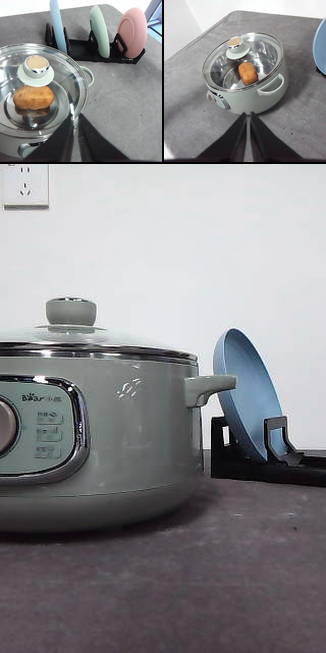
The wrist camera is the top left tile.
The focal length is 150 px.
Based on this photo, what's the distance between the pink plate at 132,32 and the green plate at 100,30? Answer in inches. around 5.2 in
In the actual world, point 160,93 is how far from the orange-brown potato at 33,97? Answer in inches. around 20.2 in
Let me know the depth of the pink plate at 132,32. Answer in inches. around 22.8 in
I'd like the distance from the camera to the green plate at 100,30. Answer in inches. around 21.4 in
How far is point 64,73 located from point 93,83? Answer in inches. around 6.7 in
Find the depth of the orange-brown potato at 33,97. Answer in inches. around 13.8 in
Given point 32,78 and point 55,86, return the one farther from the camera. point 55,86
